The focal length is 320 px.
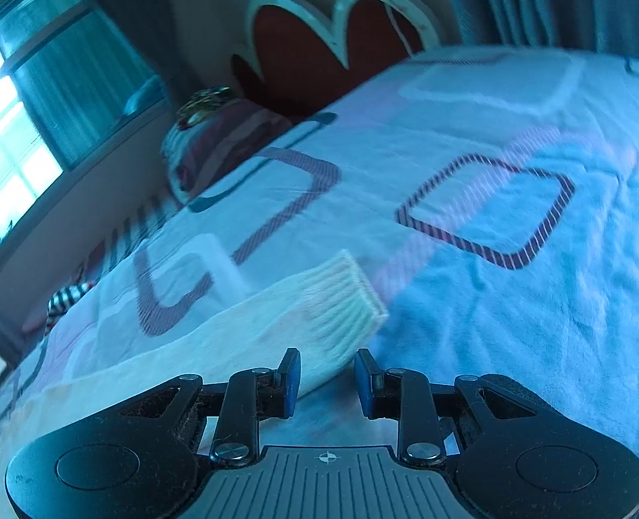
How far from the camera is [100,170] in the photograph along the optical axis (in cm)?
151.2

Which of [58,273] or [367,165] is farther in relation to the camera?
[58,273]

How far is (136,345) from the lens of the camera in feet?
0.84

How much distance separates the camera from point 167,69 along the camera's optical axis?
144.9 cm

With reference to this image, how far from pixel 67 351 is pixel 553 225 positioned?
0.51m

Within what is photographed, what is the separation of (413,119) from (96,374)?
43.4 cm

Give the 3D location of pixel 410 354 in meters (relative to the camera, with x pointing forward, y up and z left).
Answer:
(0.154, -0.047, -0.046)

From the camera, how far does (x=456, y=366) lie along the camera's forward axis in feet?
0.46

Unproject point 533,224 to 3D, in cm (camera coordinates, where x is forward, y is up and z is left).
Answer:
(17.6, 2.4, -13.6)

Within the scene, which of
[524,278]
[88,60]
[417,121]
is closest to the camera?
[524,278]

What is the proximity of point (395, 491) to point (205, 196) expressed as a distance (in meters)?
0.45

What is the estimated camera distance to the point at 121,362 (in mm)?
246

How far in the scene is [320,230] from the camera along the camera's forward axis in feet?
0.85

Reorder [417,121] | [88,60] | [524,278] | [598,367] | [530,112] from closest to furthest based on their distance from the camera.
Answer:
[598,367]
[524,278]
[530,112]
[417,121]
[88,60]

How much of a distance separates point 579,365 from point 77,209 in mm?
2097

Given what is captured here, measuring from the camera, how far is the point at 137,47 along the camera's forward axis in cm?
129.1

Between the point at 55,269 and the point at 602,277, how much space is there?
7.331 ft

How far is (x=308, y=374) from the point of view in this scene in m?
0.16

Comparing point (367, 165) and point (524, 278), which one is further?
point (367, 165)

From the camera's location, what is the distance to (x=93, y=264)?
1414 mm

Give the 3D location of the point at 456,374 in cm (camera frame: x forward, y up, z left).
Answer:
(13.6, -5.3, -6.4)

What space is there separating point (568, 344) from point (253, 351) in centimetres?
16.7

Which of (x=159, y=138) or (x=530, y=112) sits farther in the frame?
(x=159, y=138)
